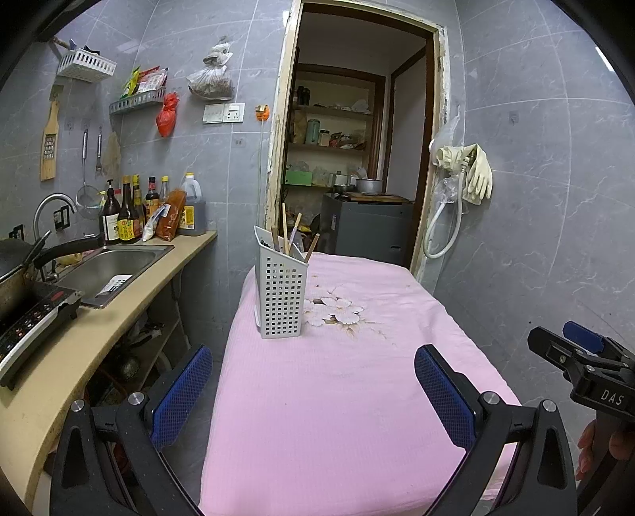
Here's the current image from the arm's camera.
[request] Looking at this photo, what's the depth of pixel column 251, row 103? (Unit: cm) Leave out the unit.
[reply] 77.1
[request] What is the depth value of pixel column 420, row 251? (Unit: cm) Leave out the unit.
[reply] 109.7
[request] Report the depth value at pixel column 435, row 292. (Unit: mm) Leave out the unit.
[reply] 1159
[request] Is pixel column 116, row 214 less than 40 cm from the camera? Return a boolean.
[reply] False
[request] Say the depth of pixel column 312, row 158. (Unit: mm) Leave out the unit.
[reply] 2112
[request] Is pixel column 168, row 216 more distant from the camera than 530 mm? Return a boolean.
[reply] True
